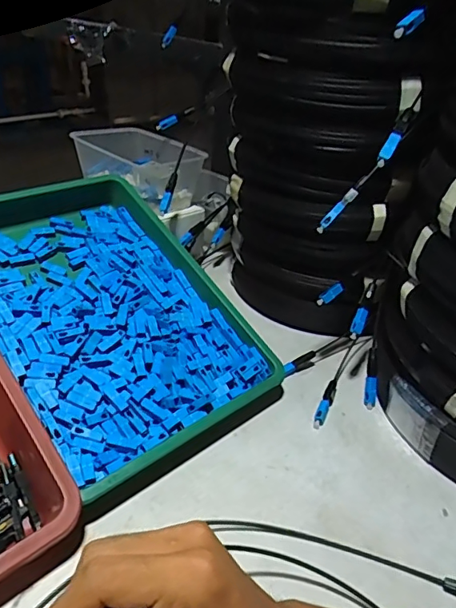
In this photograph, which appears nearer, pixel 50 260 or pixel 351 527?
pixel 351 527

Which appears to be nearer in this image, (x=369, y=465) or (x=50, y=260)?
(x=369, y=465)

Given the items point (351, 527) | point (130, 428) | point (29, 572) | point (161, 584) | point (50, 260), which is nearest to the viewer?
point (161, 584)

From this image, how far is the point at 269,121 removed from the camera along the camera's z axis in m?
0.481

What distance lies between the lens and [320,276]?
571 mm

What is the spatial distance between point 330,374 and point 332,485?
0.139m

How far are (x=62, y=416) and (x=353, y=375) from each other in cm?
30.4

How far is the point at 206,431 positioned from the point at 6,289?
0.231 m

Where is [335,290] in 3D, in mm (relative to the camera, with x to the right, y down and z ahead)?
(107, -14, 504)

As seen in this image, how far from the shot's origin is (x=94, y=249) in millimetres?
548

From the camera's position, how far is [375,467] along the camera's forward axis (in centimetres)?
44.0

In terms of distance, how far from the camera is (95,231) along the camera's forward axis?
1.863 feet

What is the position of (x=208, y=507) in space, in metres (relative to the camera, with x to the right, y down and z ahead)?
(-0.015, 0.159, 0.393)

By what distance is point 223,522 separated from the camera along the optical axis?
385 millimetres

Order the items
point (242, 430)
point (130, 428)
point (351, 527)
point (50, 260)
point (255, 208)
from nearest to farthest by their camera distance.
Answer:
point (351, 527) < point (130, 428) < point (242, 430) < point (50, 260) < point (255, 208)

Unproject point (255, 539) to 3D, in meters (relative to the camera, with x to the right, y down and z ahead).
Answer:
(0.020, 0.174, 0.372)

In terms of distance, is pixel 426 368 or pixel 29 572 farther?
pixel 426 368

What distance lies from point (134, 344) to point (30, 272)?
0.429 ft

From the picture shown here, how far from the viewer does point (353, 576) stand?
35.1 centimetres

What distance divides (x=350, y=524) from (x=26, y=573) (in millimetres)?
235

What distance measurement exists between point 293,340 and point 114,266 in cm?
22.0

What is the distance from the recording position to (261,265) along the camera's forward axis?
60.8cm

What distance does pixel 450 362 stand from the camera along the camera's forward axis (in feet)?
1.306
